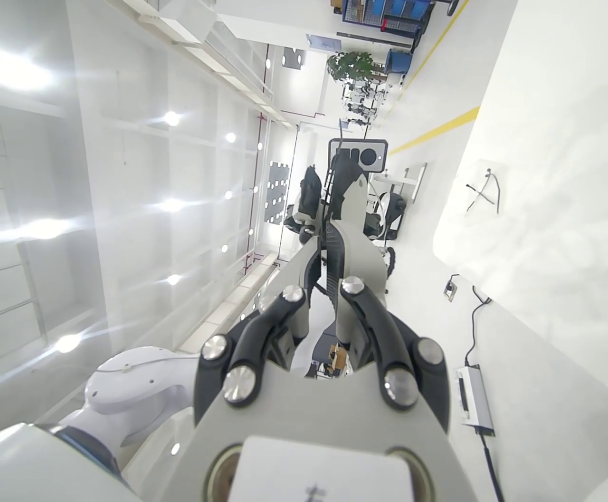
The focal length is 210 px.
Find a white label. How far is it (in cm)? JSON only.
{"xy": [275, 469], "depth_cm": 4.5}
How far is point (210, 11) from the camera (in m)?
4.58
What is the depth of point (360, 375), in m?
0.06
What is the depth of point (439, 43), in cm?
305.5
